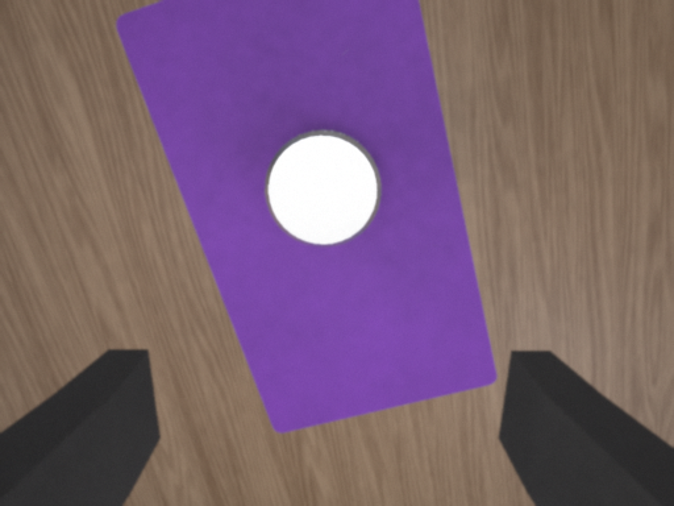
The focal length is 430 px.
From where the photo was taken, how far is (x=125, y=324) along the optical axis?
1.243ft

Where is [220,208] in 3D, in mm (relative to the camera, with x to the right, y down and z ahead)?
(-95, -36, 347)

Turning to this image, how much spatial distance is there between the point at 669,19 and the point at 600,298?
0.701 feet

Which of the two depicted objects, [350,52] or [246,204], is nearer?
[350,52]

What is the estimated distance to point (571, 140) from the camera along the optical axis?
32.7 centimetres

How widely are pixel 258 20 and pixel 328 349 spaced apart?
10.62 inches

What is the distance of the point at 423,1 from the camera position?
0.990ft

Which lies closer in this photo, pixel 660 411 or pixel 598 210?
pixel 598 210

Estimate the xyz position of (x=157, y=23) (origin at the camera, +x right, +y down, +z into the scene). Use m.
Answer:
(-0.130, -0.167, 0.309)

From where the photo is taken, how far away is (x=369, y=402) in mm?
397

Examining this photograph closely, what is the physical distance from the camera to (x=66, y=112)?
1.076ft

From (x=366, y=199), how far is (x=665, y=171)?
0.237 metres

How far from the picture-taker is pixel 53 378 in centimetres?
39.6

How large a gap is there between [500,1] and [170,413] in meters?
0.441

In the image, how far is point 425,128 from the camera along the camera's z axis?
0.326 meters

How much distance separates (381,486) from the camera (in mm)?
425
